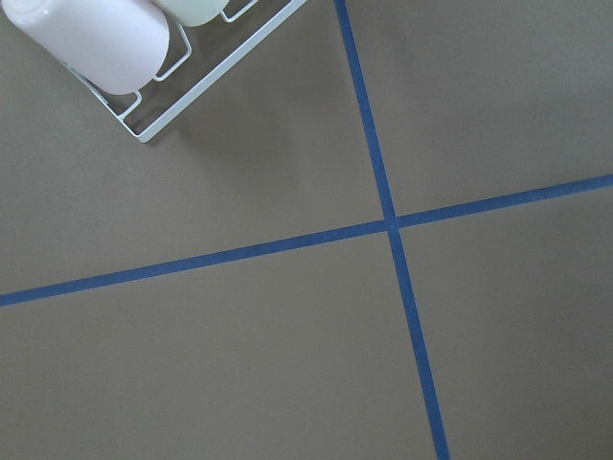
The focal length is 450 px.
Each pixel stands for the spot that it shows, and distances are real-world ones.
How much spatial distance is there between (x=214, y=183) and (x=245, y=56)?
12.7 centimetres

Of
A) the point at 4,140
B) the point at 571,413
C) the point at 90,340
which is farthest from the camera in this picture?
the point at 4,140

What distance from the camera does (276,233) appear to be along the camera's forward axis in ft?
1.272

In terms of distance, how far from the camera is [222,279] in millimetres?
384

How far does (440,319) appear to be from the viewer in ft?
1.191

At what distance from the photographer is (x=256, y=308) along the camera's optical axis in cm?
37.8

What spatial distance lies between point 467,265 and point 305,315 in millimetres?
141

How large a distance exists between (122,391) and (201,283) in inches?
4.39

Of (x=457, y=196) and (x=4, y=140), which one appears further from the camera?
(x=4, y=140)

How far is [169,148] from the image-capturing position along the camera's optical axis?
16.16 inches

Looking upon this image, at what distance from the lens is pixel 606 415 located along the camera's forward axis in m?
0.340

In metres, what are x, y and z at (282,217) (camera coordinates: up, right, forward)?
(0.014, -0.022, 0.390)

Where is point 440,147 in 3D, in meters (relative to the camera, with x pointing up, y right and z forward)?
(0.075, 0.116, 0.389)

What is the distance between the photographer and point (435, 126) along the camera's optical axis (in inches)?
15.45

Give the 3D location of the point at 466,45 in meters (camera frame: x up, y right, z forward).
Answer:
(0.170, 0.145, 0.404)

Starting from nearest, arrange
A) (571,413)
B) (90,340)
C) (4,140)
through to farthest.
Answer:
(571,413)
(90,340)
(4,140)

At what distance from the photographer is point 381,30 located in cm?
41.4

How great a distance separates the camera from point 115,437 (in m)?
0.369

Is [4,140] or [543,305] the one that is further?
[4,140]

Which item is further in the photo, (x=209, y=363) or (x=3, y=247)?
(x=3, y=247)

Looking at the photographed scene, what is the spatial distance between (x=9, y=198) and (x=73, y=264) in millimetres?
93

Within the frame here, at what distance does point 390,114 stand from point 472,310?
183 mm

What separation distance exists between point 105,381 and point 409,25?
1.366ft
